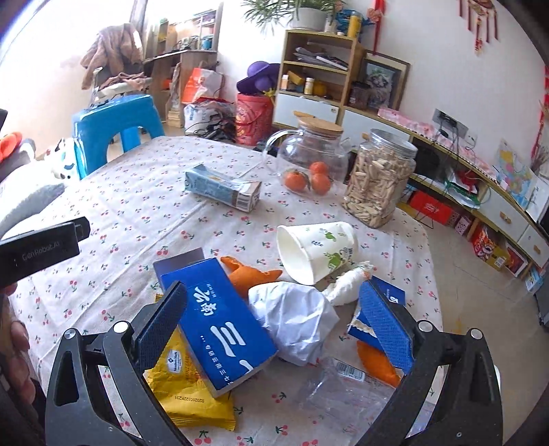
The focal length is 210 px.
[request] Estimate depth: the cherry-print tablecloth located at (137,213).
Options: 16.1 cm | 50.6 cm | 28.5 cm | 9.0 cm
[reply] 28.5 cm
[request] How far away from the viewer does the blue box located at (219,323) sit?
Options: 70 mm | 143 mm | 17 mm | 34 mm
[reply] 143 mm
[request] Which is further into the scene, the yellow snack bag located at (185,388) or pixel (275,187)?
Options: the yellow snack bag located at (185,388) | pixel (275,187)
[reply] pixel (275,187)
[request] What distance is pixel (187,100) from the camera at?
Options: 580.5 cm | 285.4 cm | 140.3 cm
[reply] 140.3 cm
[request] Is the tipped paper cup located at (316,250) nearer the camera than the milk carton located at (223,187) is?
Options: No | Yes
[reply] Yes
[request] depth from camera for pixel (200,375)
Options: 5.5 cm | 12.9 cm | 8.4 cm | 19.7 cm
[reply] 12.9 cm
